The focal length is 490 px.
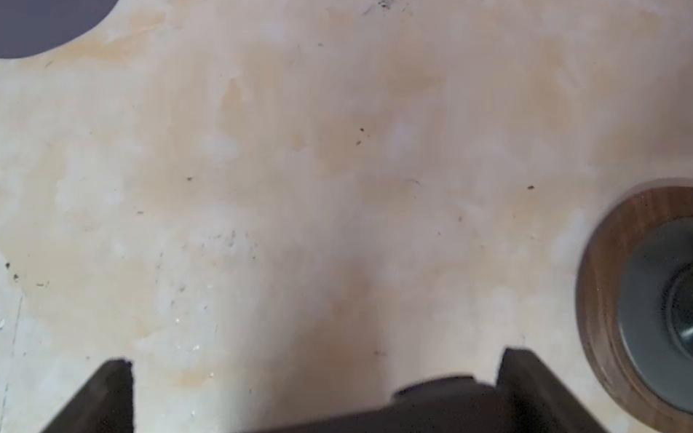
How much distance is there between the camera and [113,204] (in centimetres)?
19.4

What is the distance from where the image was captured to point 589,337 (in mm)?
216

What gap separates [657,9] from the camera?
0.710 ft

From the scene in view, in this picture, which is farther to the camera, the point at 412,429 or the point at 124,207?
the point at 124,207

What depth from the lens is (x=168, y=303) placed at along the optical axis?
0.651ft

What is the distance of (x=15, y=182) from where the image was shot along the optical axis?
18.9cm

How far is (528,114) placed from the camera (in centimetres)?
21.2

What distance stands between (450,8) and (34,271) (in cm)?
19.9

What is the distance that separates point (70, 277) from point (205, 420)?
74 millimetres

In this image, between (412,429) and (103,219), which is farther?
(103,219)

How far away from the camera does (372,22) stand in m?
0.202

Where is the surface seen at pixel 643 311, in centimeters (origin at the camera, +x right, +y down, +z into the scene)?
(11.7, 3.2, 21.2)

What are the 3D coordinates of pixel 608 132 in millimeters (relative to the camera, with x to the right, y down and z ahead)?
(113, -36, 216)

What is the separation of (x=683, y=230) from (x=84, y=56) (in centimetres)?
25.5

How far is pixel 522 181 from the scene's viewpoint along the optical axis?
0.699 ft

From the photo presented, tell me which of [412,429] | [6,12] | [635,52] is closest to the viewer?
[412,429]

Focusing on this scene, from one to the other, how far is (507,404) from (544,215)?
0.469 ft

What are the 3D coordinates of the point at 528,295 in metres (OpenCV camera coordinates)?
(0.074, 0.028, 0.216)

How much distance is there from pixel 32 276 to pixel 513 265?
0.634 ft

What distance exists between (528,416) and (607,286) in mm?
142

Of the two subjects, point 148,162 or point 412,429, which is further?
point 148,162

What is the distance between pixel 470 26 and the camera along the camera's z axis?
0.678 ft

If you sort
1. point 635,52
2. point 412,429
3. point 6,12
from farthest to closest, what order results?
point 635,52 > point 6,12 > point 412,429
